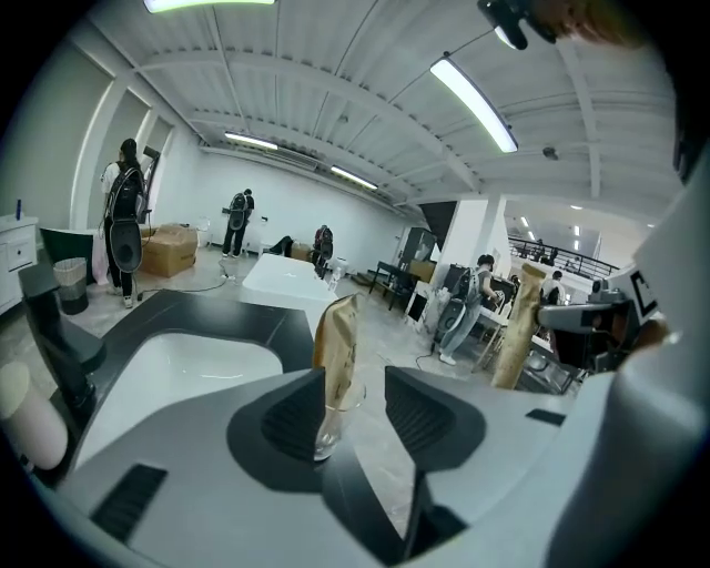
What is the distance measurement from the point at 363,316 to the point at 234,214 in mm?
3510

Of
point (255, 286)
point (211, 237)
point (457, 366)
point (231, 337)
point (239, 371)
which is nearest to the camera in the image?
point (239, 371)

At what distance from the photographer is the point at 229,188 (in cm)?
332.7

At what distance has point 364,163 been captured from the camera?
10.431ft

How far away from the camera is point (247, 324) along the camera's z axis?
1.292 feet

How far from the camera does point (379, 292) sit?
178.22 inches

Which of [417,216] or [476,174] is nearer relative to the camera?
[476,174]

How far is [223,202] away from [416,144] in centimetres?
457.6

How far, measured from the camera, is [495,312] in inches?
80.14

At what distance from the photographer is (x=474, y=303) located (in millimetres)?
1863

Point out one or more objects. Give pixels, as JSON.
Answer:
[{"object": "cup", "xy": [338, 413]}, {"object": "brown paper-wrapped toothbrush", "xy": [334, 331]}]

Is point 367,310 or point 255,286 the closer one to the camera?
point 255,286

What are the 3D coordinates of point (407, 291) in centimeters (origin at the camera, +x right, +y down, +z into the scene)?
(119.6, 13.9, 372.4)

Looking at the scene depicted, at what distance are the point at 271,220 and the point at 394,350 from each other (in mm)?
4240

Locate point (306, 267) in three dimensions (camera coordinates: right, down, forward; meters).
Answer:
(-0.627, -0.223, 2.096)

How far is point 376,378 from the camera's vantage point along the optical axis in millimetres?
1428

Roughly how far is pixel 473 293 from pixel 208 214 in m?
5.87

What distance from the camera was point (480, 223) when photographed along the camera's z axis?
2823mm
